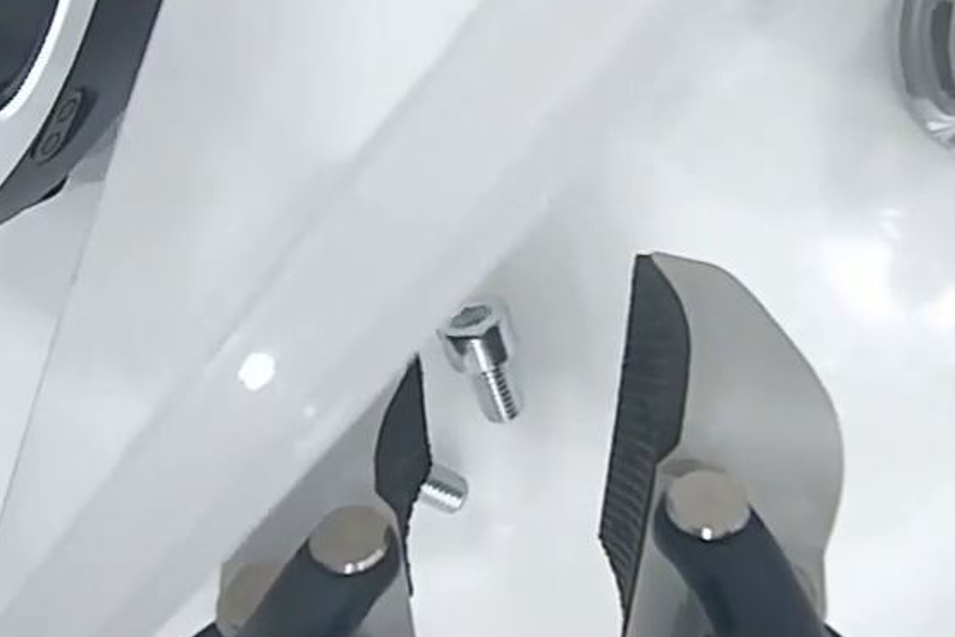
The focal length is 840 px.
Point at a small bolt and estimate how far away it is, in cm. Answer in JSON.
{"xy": [484, 353], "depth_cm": 14.2}
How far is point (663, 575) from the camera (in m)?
0.080
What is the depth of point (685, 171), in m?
0.133
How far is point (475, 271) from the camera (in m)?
0.140
